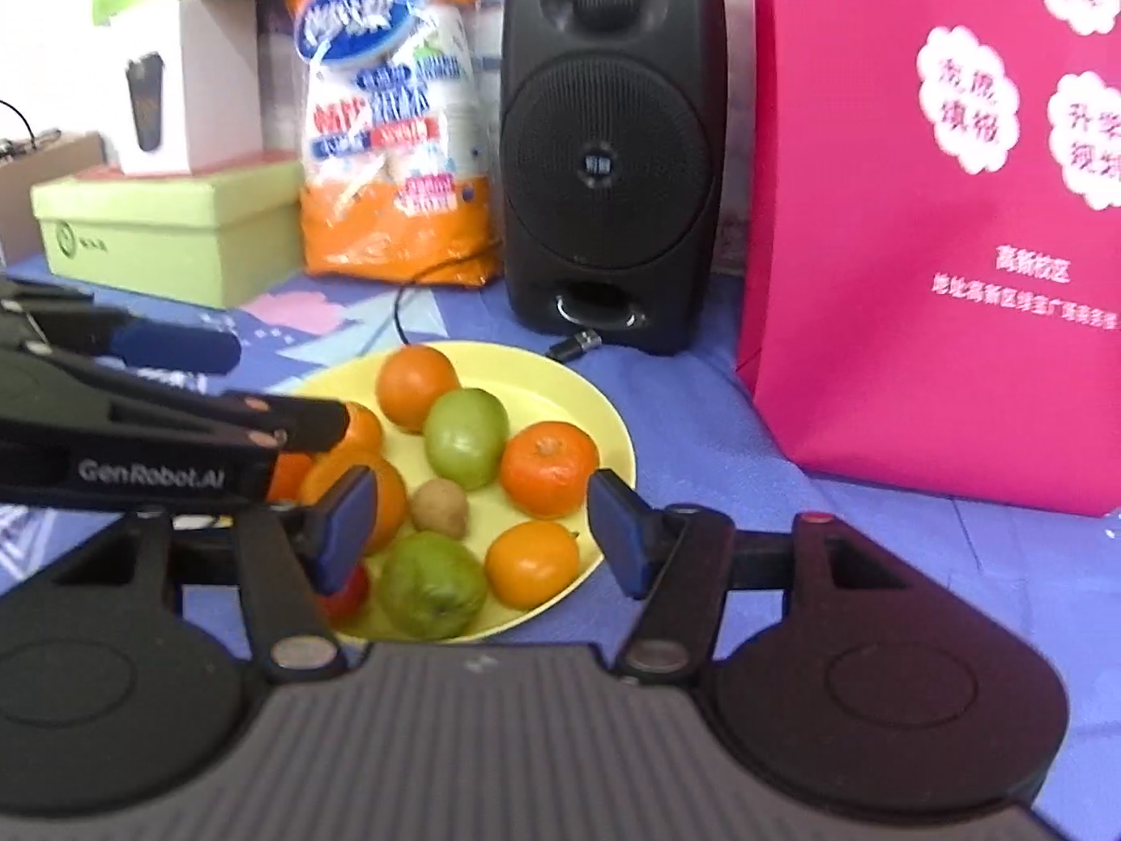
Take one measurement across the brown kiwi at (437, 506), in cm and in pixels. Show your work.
Physical size ≈ 2.4 cm
Endpoints: (410, 499), (468, 514)
Size in pixels = √((468 - 410)² + (514 - 499)²) = 60 px
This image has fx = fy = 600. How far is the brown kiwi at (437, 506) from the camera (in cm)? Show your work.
Distance = focal length · physical size / size in pixels = 600 · 2.4 / 60 = 24.0 cm
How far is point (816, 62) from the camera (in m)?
0.209
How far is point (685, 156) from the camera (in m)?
0.288
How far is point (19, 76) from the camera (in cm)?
63.9
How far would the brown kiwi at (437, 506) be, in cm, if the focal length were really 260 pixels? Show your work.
Distance = focal length · physical size / size in pixels = 260 · 2.4 / 60 = 10.4 cm
